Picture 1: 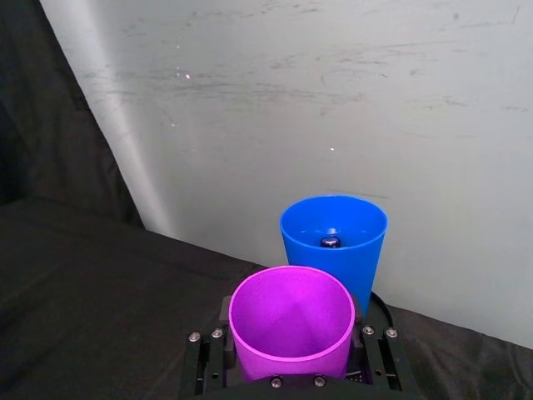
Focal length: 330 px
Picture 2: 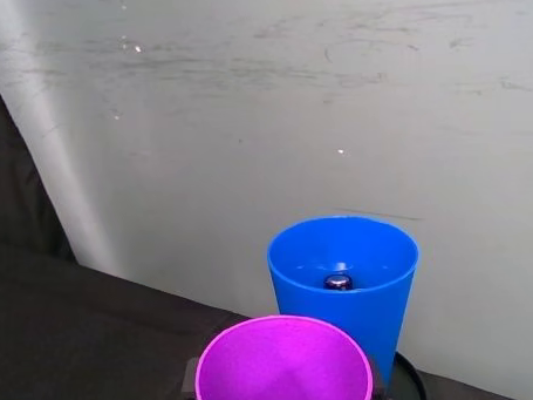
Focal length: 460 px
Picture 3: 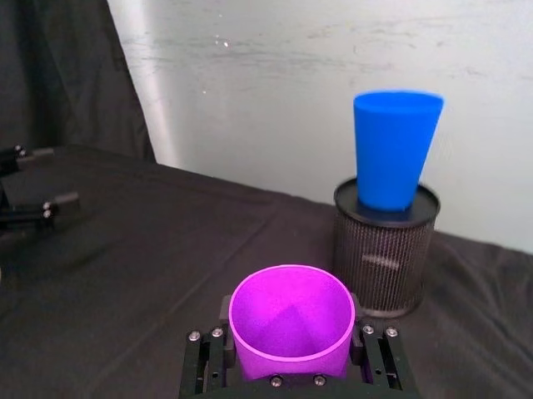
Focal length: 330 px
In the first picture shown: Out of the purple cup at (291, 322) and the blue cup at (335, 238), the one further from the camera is the blue cup.
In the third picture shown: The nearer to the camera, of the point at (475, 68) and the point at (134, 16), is the point at (475, 68).
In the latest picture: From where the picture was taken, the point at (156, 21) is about 82 cm away.
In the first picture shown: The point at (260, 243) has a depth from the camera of 87 cm.
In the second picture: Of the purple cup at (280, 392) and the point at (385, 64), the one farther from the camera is the point at (385, 64).
